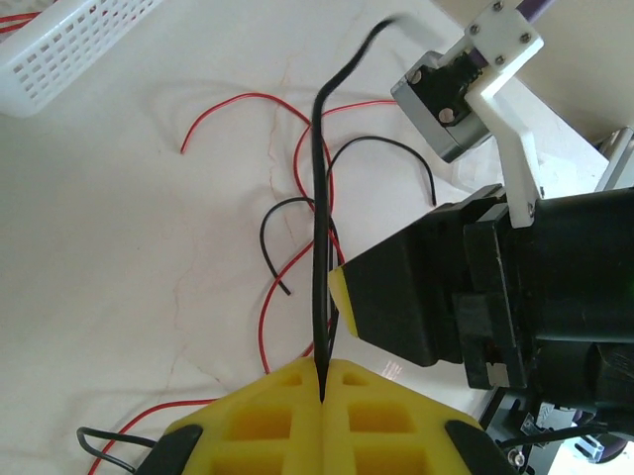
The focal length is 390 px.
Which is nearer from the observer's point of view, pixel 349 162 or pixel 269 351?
pixel 269 351

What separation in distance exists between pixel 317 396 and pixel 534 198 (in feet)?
0.356

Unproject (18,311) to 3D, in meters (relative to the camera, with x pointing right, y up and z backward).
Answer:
(-0.213, -0.053, -0.274)

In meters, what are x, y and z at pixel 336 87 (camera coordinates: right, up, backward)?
(0.018, 0.146, -0.379)

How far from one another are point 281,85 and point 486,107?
10.47 inches

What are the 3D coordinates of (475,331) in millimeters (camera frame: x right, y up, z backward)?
(55, -33, -136)

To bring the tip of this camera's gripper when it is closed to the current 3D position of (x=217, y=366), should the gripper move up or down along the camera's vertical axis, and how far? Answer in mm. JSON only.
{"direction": "down", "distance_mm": 65}

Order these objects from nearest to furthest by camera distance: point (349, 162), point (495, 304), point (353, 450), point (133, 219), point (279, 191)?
point (353, 450), point (495, 304), point (133, 219), point (279, 191), point (349, 162)

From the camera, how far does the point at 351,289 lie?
177mm

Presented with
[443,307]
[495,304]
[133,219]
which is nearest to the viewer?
[495,304]

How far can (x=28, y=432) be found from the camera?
26.0cm

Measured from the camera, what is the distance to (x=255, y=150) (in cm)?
34.4

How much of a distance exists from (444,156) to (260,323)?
0.694 ft

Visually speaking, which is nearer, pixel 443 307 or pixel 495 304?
pixel 495 304

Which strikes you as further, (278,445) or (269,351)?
(269,351)

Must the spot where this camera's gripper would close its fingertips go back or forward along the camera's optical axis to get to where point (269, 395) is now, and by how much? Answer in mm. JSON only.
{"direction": "back", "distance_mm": 20}

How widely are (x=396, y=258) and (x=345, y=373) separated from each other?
0.081m

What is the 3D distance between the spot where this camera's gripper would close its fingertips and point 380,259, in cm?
7.7

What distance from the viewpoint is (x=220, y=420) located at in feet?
0.214

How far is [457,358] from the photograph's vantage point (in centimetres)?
15.9

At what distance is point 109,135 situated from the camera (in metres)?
0.316

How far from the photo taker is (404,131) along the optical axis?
387 mm

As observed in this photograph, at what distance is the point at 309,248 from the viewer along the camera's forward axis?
0.336 metres

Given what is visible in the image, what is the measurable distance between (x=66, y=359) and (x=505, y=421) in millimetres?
357

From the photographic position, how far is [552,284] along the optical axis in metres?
0.134

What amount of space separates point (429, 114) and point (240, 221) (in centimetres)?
20.9

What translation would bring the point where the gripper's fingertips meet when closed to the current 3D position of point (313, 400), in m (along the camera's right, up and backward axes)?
(-0.002, 0.005, 0.022)
